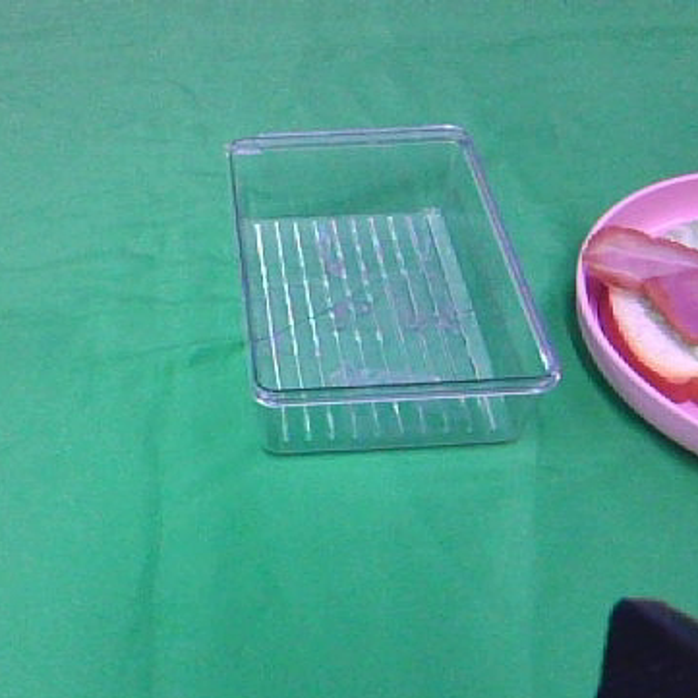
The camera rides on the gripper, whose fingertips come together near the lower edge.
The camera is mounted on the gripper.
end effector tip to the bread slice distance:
15.7 in
